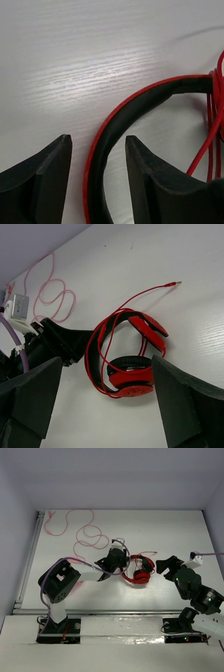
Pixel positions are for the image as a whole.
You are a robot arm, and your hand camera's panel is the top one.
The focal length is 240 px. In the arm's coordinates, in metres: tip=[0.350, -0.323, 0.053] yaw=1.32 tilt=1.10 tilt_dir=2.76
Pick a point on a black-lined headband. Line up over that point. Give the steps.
Black-lined headband: pixel (111, 131)
Going straight down, the gripper lands at: (91, 141)
Gap right in the picture: about 0.014 m
Gap up in the picture: about 0.008 m
Picture right, in the arm's axes = (cos(yaw), sin(yaw)) = (cos(1.32), sin(1.32)) = (0.248, 0.969)
Picture up, in the arm's axes = (-sin(yaw), cos(yaw)) = (-0.969, 0.248)
Move = gap right * picture right + gap up * picture up = 0.014 * (0.248, 0.969) + 0.008 * (-0.969, 0.248) = (-0.004, 0.016) m
Target = tip + move = (0.350, -0.323) + (-0.004, 0.016) = (0.346, -0.307) m
Distance to move = sqrt((-0.004)^2 + 0.016^2) = 0.016 m
Lined up before the move (within 0.02 m)? 0.016 < 0.02, so yes
